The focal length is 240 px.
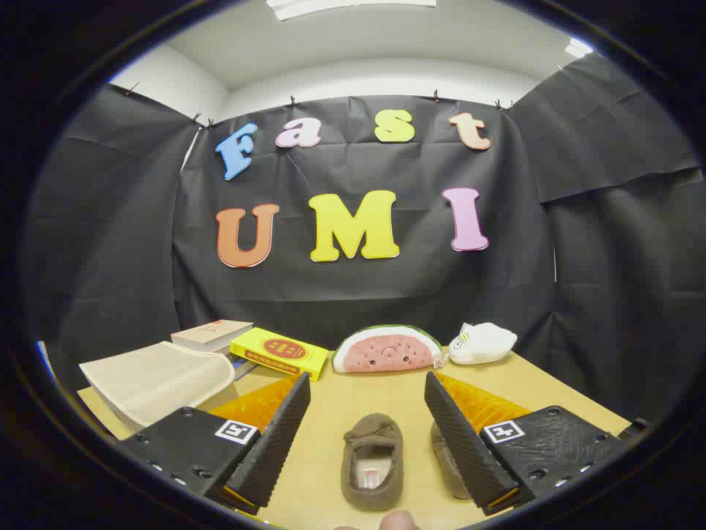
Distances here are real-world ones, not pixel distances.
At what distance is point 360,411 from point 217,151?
152.3cm

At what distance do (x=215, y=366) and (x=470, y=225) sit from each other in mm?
985

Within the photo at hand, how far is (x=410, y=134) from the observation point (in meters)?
0.91

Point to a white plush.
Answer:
[483,343]

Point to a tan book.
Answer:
(211,335)

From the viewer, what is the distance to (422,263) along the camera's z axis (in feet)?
2.93

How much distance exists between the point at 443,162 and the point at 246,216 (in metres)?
0.93

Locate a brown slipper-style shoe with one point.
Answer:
[373,460]

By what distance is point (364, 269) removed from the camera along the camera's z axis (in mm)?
921

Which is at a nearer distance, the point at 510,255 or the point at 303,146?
the point at 510,255

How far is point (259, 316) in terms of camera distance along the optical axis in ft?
3.12

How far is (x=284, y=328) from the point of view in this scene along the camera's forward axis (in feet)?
3.07

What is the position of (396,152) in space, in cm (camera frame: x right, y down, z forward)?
(18.0, -56.7, 92.2)

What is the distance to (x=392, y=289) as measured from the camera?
90.1 centimetres

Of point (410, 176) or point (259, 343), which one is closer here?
point (259, 343)

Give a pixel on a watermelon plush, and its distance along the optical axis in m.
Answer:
(387, 350), 0.577 m

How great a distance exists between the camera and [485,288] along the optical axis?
2.836ft

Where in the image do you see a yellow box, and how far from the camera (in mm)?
[279, 352], 597 mm

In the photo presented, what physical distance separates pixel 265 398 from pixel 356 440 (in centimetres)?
24.1

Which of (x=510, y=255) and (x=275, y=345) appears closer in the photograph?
(x=275, y=345)

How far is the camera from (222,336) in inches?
24.57

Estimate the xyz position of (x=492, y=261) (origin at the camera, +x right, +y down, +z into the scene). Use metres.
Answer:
(0.576, -0.018, 0.865)

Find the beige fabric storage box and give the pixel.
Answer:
(156,383)
